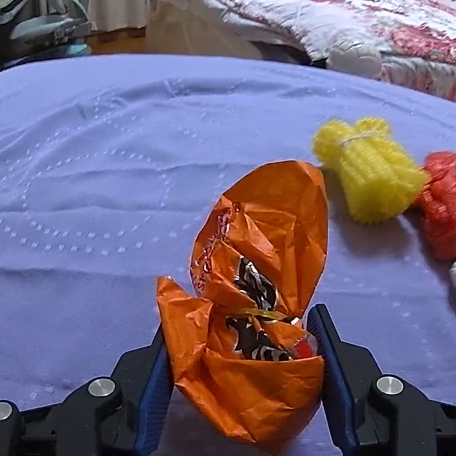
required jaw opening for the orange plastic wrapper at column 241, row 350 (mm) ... 44
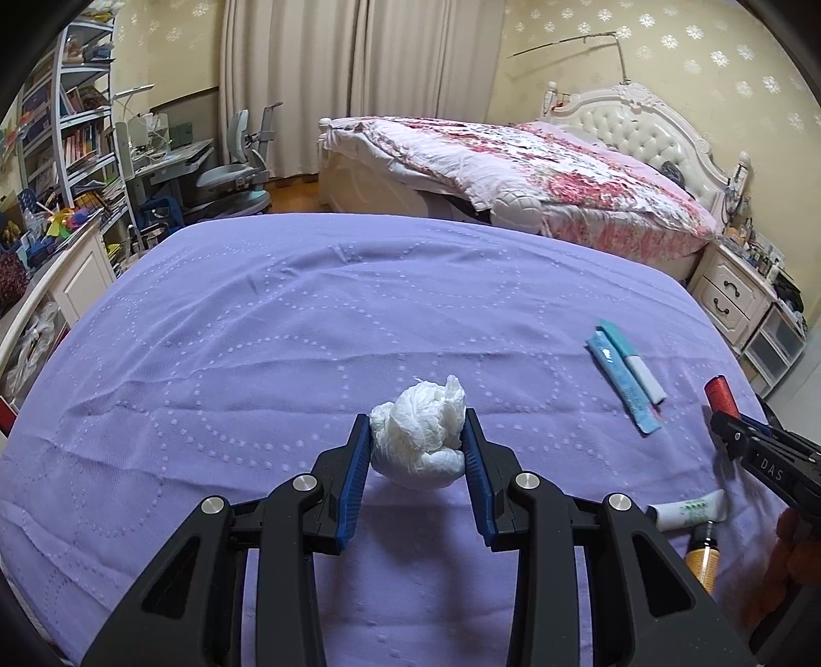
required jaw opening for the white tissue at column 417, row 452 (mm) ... 30
